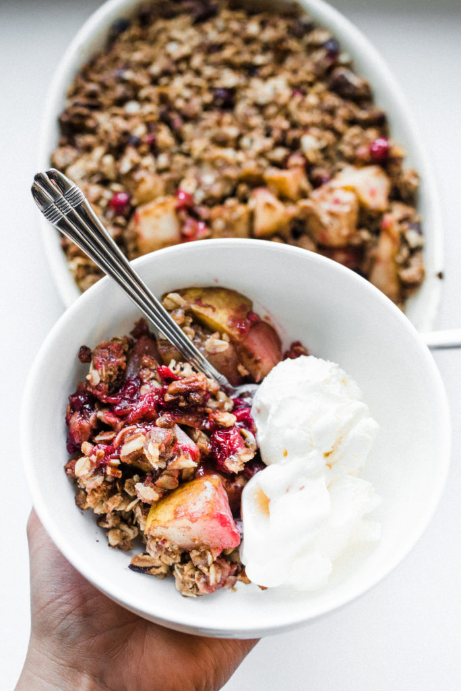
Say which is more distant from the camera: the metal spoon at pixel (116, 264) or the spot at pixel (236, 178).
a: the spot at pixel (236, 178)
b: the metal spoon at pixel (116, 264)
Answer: a
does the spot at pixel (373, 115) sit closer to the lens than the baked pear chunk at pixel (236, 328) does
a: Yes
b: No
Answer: b
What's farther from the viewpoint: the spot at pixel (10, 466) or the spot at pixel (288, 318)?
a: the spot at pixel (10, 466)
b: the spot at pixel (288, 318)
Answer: a
